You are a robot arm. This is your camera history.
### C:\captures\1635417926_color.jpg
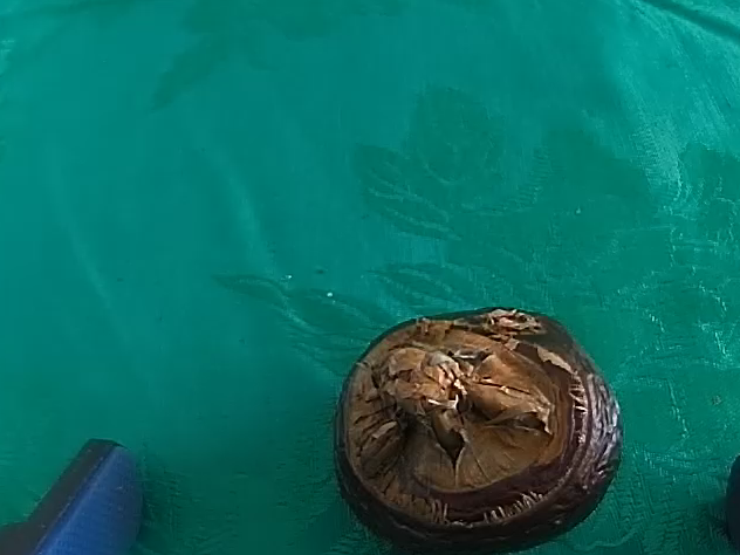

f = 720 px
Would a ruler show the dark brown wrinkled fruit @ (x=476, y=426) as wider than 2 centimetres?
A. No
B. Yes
B. Yes
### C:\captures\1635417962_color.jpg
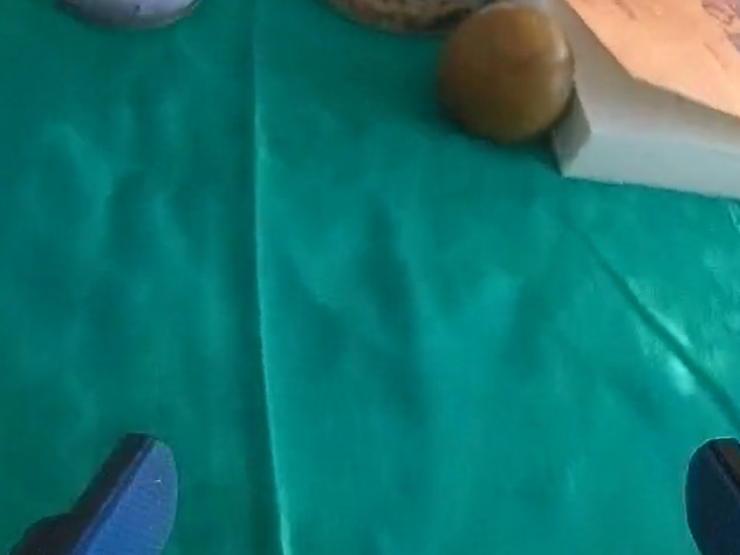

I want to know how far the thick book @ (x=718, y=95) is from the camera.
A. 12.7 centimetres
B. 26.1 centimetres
B. 26.1 centimetres
